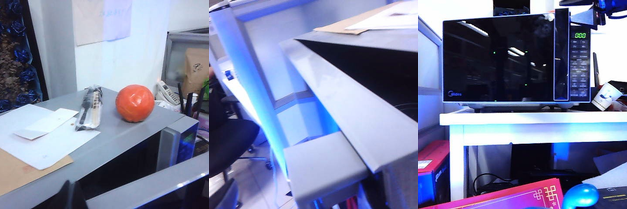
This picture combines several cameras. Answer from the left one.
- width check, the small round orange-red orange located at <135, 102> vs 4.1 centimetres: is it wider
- yes
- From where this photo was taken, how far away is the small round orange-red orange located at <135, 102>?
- 36.7 centimetres.
